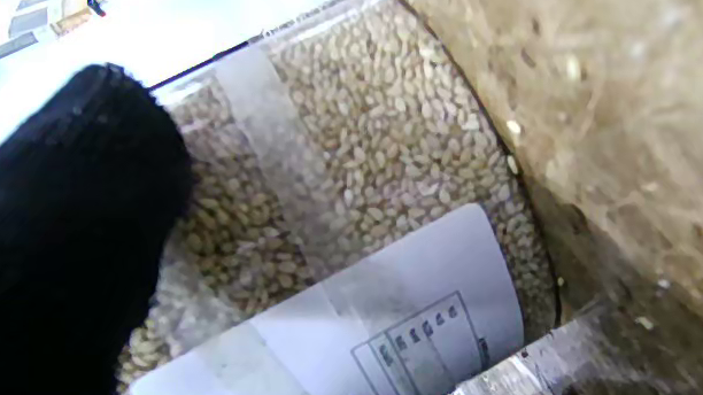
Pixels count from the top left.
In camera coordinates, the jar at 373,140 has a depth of 9.8 cm.
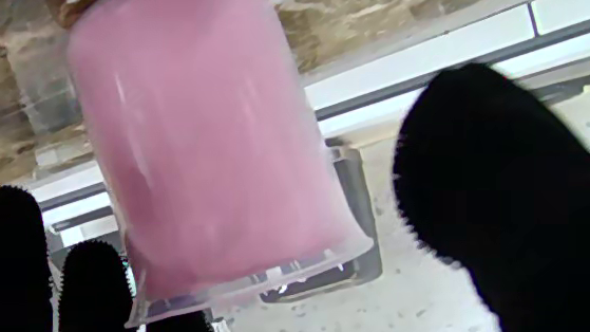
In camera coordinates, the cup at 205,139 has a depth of 12.9 cm.
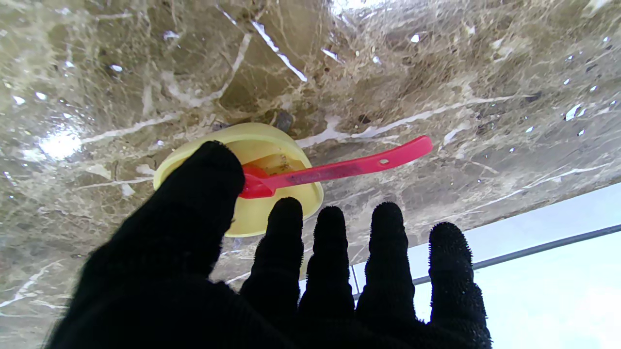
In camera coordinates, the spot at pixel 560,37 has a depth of 17.0 cm.
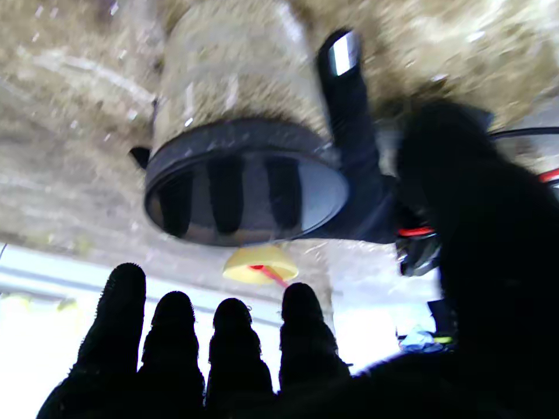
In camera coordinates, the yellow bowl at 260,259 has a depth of 39.9 cm.
